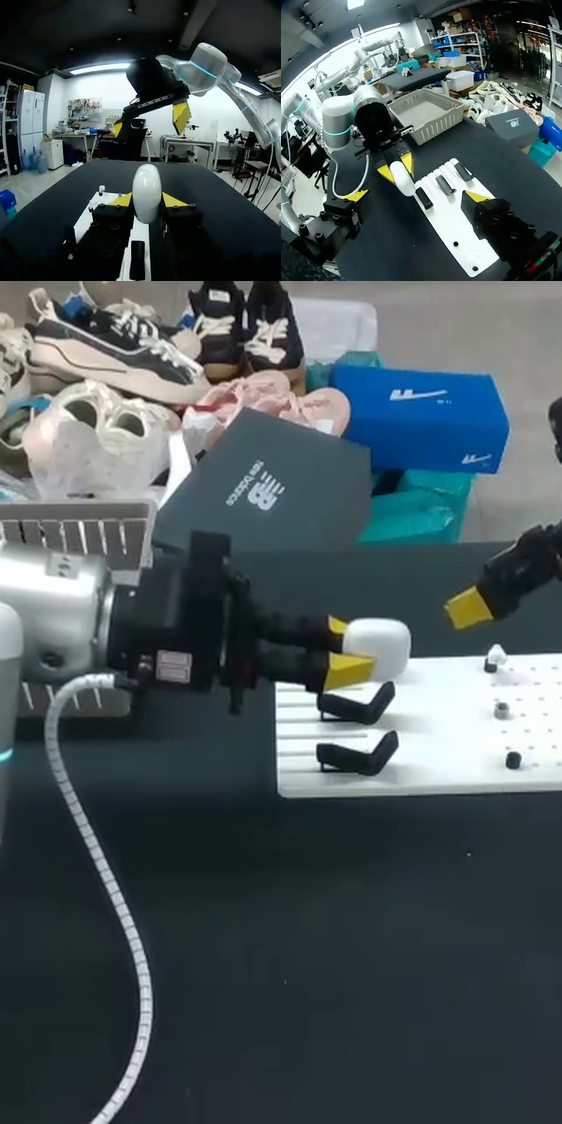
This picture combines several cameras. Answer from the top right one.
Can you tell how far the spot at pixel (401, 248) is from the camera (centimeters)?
About 20.6 cm from the camera.
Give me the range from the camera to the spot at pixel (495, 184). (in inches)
About 10.5 in.
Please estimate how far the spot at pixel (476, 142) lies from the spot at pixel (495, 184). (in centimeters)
It comes to 16.2 cm.
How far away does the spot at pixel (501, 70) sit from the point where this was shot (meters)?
The camera is 2.907 m from the spot at pixel (501, 70).
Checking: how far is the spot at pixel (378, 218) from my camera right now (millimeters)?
About 279 mm.
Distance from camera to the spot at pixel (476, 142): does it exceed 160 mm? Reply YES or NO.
YES
